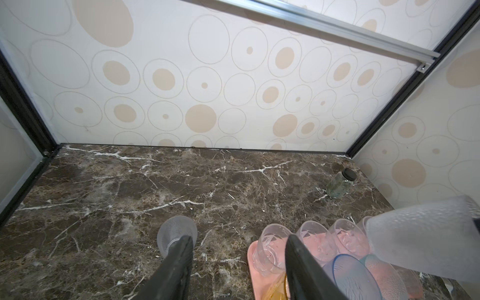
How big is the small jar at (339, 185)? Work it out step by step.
Physical size ≈ 11.1 cm
Opposite edges: (330, 196), (353, 171)
Apparent size = √((353 − 330)² + (196 − 171)²) = 34 px
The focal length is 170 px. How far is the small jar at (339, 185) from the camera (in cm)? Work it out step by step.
Depth = focal length × physical size / apparent size = 170 × 11.1 / 34 = 55.5 cm
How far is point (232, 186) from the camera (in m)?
0.531
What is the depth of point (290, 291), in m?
0.085
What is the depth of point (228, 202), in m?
0.488
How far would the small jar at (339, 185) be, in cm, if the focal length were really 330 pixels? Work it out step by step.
Depth = focal length × physical size / apparent size = 330 × 11.1 / 34 = 107.7 cm
